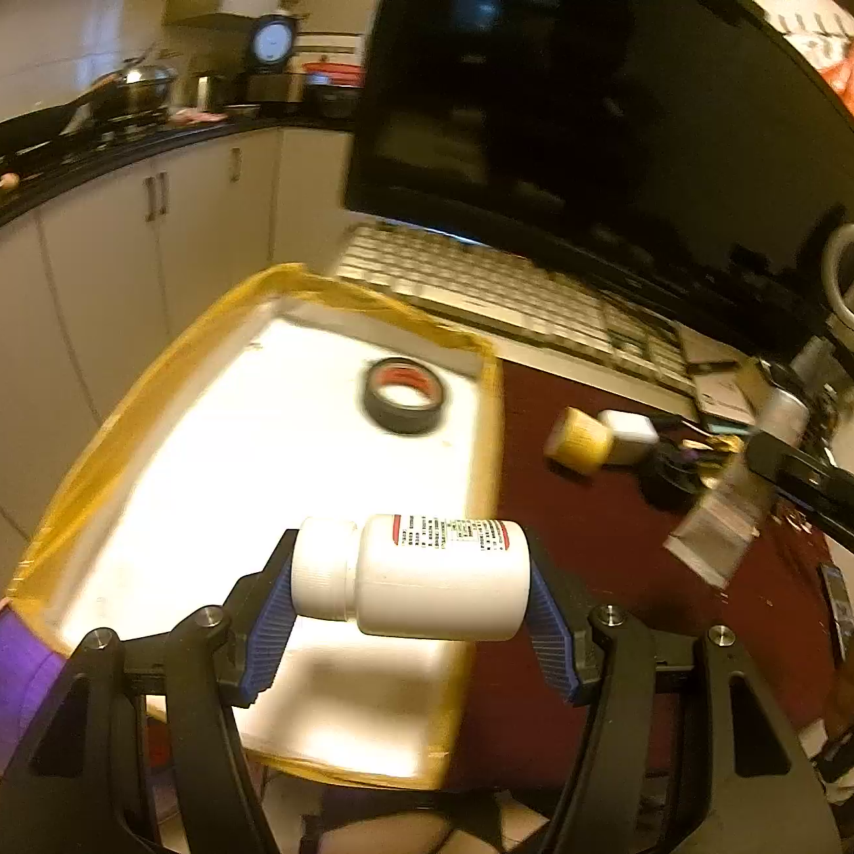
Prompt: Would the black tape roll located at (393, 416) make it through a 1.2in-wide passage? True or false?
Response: false

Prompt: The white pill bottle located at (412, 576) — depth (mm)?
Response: Somewhere near 96mm.

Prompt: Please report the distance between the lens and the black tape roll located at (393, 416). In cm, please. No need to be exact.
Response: 25cm or so.

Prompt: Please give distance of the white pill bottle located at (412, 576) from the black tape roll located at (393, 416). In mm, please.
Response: The distance is about 162mm.

